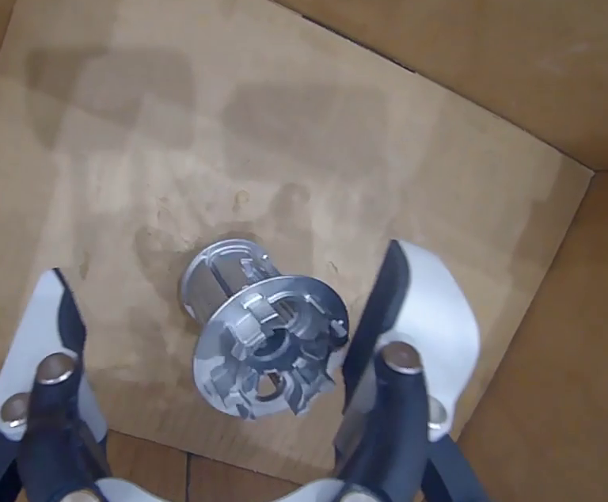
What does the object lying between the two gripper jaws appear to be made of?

It appears to be made of metal.

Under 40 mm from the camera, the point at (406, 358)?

No

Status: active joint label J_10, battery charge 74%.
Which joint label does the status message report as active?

The active joint label is J_10.

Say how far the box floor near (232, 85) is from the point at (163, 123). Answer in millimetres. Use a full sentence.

From the box floor near (232, 85) to the point at (163, 123) it is 38 mm.

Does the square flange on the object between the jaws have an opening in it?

The flange is round, not square.

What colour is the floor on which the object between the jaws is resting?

The floor is light brown.

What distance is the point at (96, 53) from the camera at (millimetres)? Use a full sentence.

The image puts the point at (96, 53) at a depth of 158 mm.

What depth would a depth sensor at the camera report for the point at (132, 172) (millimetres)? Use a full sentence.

Measured from the camera, the point at (132, 172) is 174 mm away.

